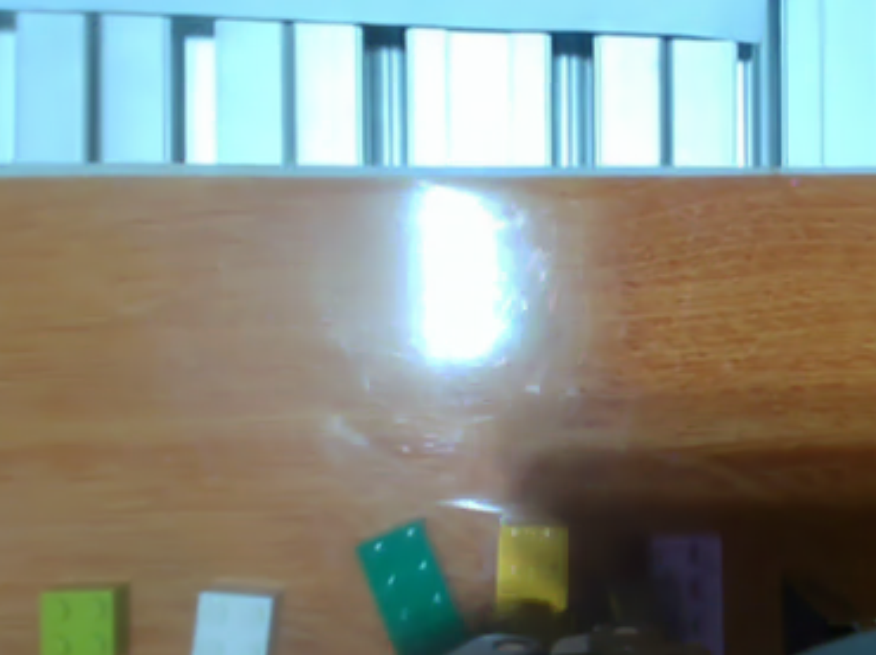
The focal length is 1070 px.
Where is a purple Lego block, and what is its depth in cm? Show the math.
Position in the image: (687, 554)
Edge pixels: (660, 599), (721, 597)
Apparent size = sqrt((721 - 660)^2 + (599 - 597)^2) = 61 px
Real size ≈ 1.4 cm
Distance = focal length * real size / apparent size = 1070 * 1.4 / 61 = 24.6 cm
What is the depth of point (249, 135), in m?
0.26
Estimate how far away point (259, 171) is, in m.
0.25
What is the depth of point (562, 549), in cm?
24.1
